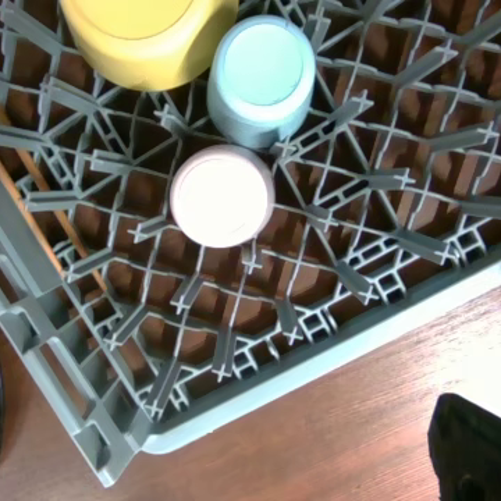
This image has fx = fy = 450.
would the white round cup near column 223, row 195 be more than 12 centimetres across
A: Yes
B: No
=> B: No
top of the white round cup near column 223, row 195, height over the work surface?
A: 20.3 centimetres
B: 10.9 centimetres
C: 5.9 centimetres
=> B: 10.9 centimetres
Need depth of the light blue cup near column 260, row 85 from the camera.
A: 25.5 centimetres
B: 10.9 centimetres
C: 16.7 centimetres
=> A: 25.5 centimetres
